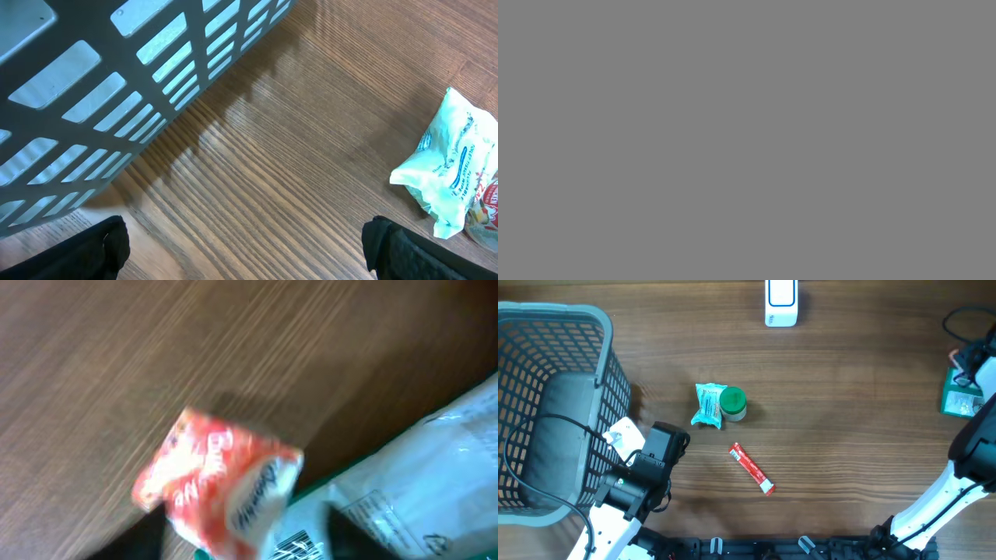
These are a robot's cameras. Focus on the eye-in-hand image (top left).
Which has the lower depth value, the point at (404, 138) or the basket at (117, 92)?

Pretty sure it's the basket at (117, 92).

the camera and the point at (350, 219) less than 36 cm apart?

yes

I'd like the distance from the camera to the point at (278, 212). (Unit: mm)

Close to 234 mm.

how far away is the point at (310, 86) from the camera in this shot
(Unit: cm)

About 25.9 cm.

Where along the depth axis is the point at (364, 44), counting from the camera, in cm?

The depth is 27.1 cm.

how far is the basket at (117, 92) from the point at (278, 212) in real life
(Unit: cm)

It's about 17.3 cm.

